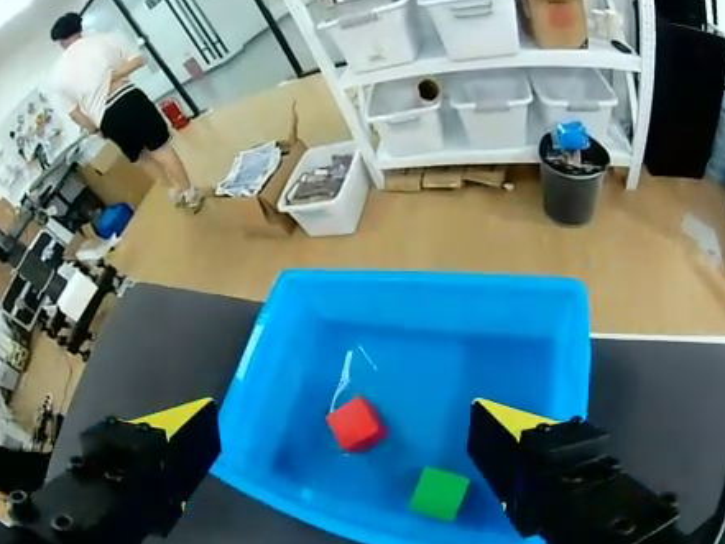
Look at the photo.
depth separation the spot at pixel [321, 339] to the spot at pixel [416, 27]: 25 in
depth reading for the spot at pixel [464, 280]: 8 in
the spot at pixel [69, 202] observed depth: 101 in
